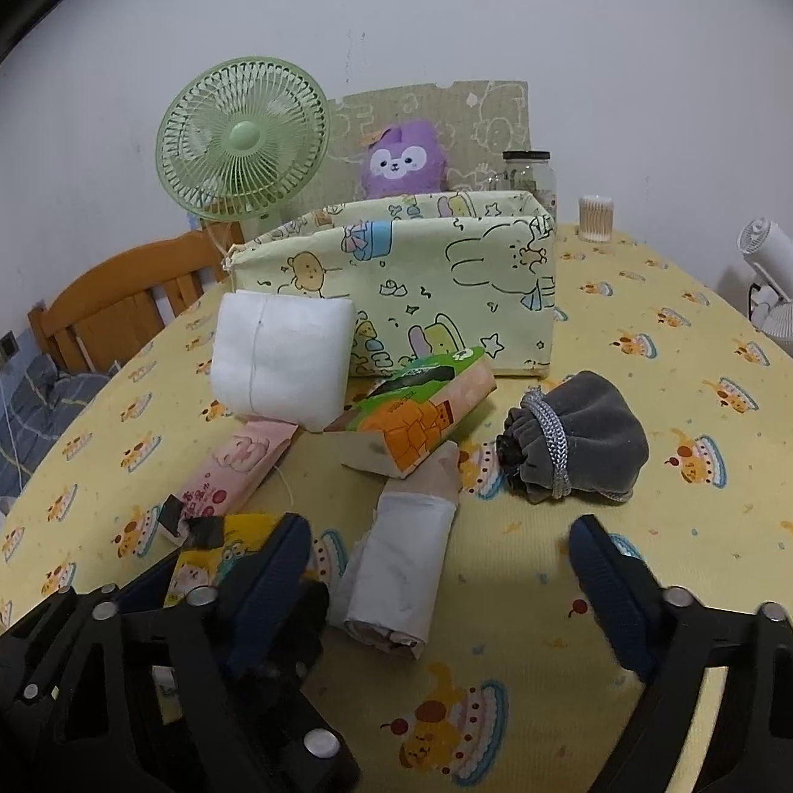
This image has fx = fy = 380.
**Question:** Measure the width of the white rolled pack @ column 406, row 567 from the image.
1. 1.2 inches
2. 0.7 inches
**Answer:** 1.

**Question:** Depth estimate for the white rolled pack @ column 406, row 567, please.
1. 4.7 inches
2. 2.5 inches
3. 8.7 inches
**Answer:** 1.

**Question:** Say which is more distant from the camera: the pale fabric storage box @ column 443, row 274 or the cotton-swab cup @ column 595, row 216.
1. the cotton-swab cup
2. the pale fabric storage box
**Answer:** 1.

**Question:** The white padded pack @ column 284, row 360 or the grey drawstring pouch @ column 577, row 439: which one is nearer the camera?
1. the grey drawstring pouch
2. the white padded pack
**Answer:** 1.

**Question:** From where this photo was taken, how far away is the green-orange tissue pack @ column 424, row 415?
1. 5.9 inches
2. 24.0 inches
3. 9.5 inches
4. 15.1 inches
**Answer:** 1.

**Question:** how far is it the grey drawstring pouch @ column 577, row 439 to the green-orange tissue pack @ column 424, row 415
1. 2.4 inches
2. 3.5 inches
**Answer:** 1.

**Question:** Who's closer to the camera, the green desk fan @ column 241, row 140 or the purple plush @ column 403, row 158?
1. the purple plush
2. the green desk fan
**Answer:** 2.

